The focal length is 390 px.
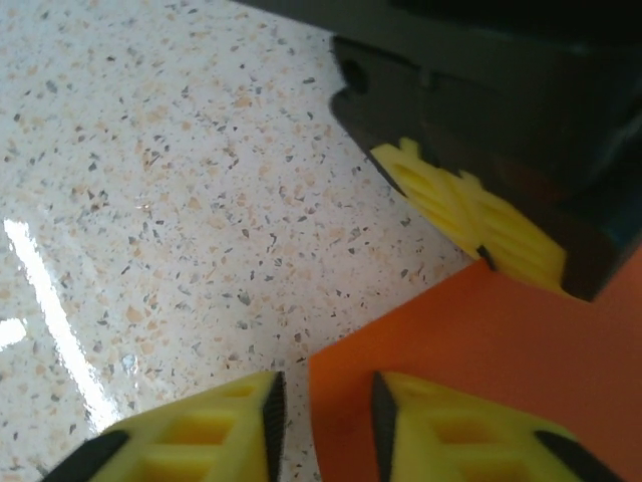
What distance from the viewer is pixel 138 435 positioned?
6.2cm

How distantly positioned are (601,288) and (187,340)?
10.5 cm

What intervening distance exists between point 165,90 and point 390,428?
0.120 meters

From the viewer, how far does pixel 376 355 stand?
0.124m

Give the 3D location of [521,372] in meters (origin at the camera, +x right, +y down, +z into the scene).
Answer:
(0.064, 0.041, 0.126)

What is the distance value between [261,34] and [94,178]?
7.4 centimetres

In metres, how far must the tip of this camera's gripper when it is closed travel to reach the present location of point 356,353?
0.032

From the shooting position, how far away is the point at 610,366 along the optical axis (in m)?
0.128

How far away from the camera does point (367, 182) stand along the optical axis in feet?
0.438

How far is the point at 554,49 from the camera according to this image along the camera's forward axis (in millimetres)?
31

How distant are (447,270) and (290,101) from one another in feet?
0.258

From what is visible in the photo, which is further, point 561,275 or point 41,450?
point 41,450

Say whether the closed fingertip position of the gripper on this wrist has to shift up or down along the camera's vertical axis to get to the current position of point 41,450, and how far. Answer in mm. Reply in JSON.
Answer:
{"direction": "down", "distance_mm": 23}

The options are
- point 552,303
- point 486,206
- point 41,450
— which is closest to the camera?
point 486,206

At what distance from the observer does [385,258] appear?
13.1 cm

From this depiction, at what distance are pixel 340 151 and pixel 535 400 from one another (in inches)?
4.07

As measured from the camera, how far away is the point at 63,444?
0.110 m

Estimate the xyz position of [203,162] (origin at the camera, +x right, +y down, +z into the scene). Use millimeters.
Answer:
(-39, -27, 127)

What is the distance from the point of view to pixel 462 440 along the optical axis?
7.1cm

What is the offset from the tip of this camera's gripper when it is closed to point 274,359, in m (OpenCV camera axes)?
(-0.016, 0.001, 0.028)

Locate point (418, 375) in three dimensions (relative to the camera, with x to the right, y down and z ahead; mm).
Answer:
(31, 41, 124)

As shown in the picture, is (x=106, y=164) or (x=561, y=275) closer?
(x=561, y=275)

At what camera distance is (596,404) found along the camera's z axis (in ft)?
0.417

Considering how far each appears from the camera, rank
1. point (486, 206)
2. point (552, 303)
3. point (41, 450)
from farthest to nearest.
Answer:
point (552, 303) > point (41, 450) > point (486, 206)

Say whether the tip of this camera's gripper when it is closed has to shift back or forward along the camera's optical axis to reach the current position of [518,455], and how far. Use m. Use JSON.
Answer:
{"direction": "back", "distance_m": 0.037}

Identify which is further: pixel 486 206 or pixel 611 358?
pixel 611 358

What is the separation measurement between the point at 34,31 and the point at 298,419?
0.149 meters
